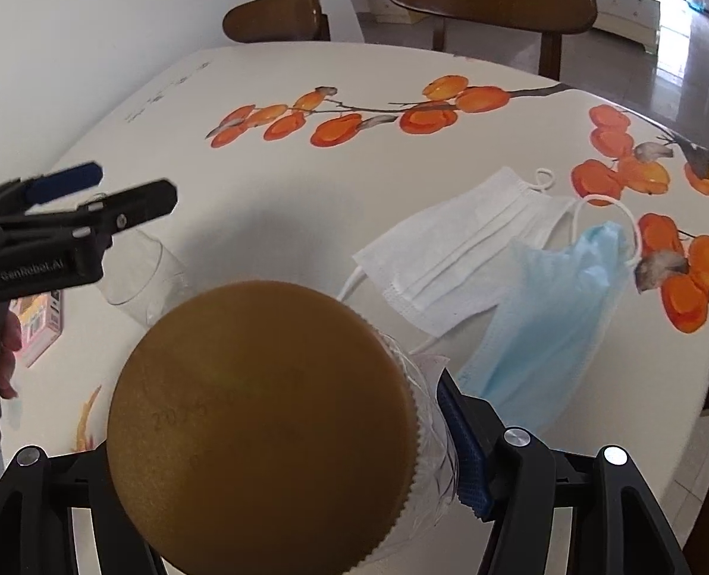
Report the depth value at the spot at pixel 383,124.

35.1 centimeters

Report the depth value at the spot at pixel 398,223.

24.8 centimeters

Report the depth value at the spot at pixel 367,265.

24.4 centimeters

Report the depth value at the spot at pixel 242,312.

6.6 centimeters

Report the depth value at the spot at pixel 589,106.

29.6 centimeters

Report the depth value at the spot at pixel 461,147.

30.4 centimeters

